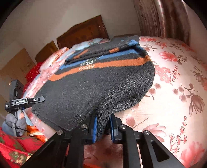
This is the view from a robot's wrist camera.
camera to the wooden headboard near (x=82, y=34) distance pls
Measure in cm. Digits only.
148.6

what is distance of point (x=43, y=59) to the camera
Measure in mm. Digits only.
2155

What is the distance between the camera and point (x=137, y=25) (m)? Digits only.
1.080

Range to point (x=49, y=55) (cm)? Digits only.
199.6

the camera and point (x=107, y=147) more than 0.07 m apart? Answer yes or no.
yes

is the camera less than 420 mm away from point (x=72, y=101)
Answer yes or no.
yes

